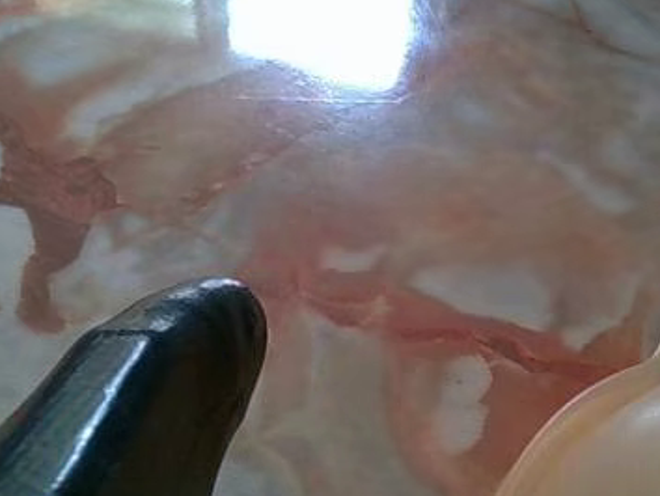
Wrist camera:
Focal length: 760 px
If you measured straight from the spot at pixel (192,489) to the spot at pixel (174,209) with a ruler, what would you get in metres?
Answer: Around 0.118 m
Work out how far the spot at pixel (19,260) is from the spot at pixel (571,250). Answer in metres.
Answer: Around 0.134 m
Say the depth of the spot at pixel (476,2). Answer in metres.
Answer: Around 0.262 m
